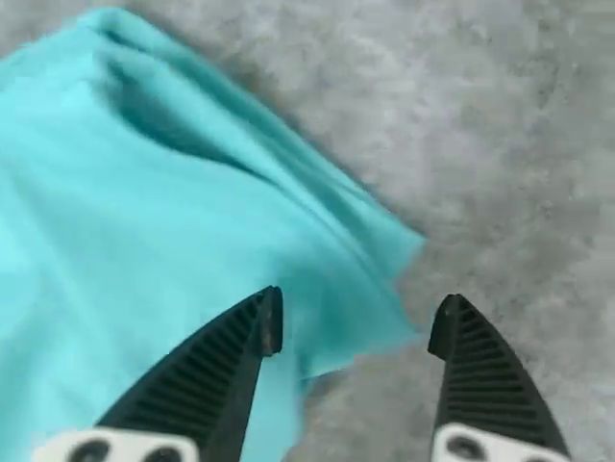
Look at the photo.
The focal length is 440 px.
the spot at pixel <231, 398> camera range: 9.0 centimeters
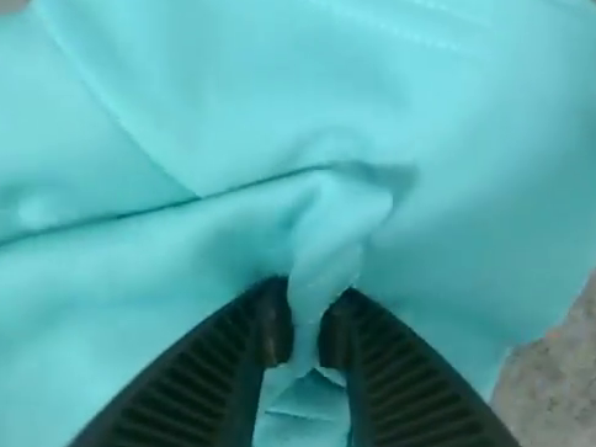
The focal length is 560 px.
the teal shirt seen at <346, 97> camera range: 12.2 centimeters
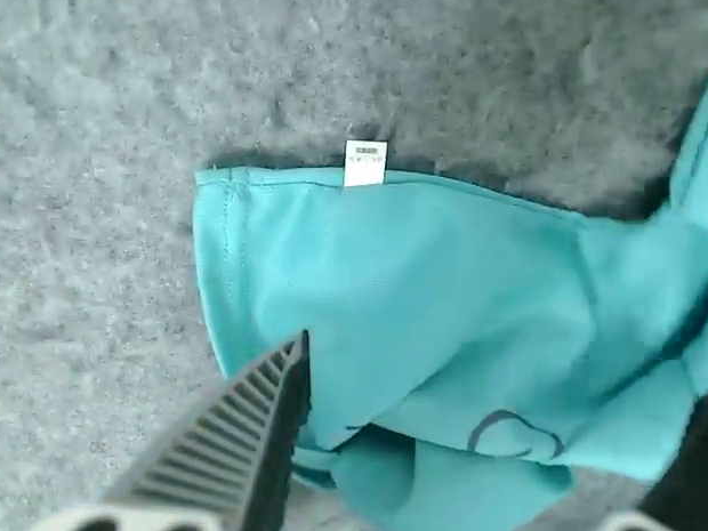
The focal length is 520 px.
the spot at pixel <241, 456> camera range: 9.1 centimeters
